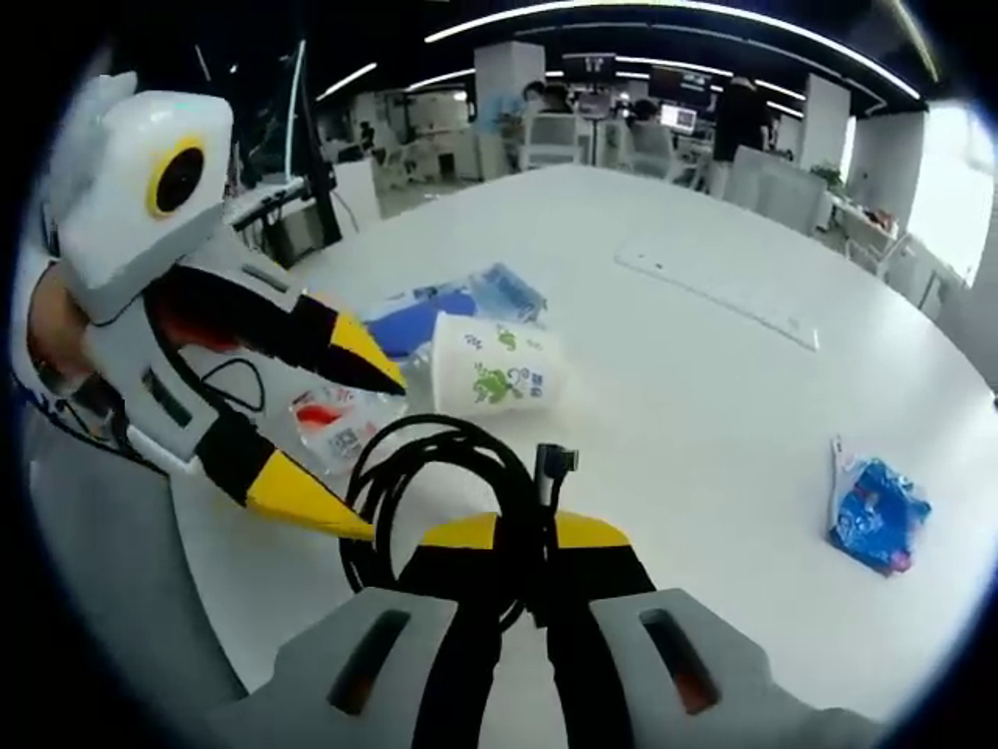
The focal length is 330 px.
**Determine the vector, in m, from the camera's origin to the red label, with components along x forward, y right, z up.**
0.172, -0.116, -0.034

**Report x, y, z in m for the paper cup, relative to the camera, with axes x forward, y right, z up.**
0.199, -0.012, -0.003

